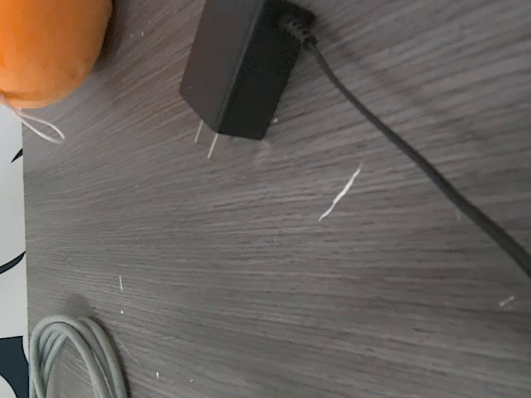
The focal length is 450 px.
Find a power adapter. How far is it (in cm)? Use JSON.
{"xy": [244, 54], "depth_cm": 15.9}
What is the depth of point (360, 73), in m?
0.150
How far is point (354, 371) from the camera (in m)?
0.154
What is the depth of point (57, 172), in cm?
40.1
